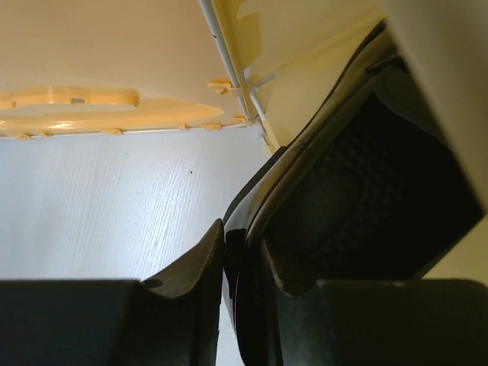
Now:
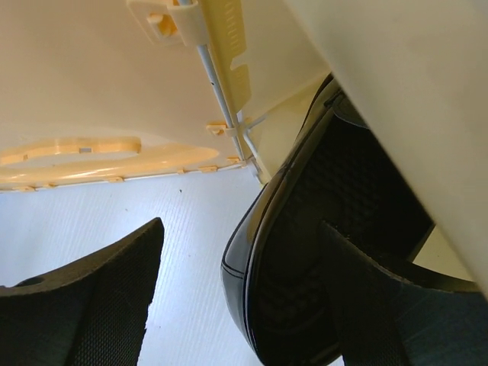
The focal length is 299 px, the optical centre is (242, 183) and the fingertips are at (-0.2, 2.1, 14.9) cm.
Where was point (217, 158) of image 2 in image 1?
[221, 117]
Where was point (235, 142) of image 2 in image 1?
[240, 102]
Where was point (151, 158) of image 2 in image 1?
[150, 112]
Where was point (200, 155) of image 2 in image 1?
[203, 113]
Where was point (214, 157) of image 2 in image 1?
[218, 115]
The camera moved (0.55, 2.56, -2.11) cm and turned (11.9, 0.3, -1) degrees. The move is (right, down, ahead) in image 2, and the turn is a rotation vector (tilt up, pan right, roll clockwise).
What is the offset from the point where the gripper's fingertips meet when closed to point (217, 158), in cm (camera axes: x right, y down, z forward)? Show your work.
Same point in image 1: (221, 117)
Lens distortion: small
Without the rotation = (221, 117) rotated by (-11.9, -0.3, 1) degrees = (221, 180)
Disparity in y = 180 − 158 = 22 px
Pixels from centre = 180 − 183 = -3 px
Depth = (focal length × move down − pixels from centre × move ahead) / disparity = (299 × 2.56 − (-3) × (-2.11)) / 22 = (765.44 − 6.33) / 22 = 759.11 / 22 = 34.5 cm
Right of the camera = (x − centre x) × depth / focal length = (217 − 242) × 34.5 / 299 = -2.9 cm
Down from the camera = (y − centre y) × depth / focal length = (158 − 183) × 34.5 / 299 = -2.9 cm
Offset = (right, down, depth) − fingertips = (-2.9, -2.9, 34.5) − (-0.2, 2.1, 14.9) = (-2.7, -5.0, 19.6) cm
Would closing now pinch that exact spot? no
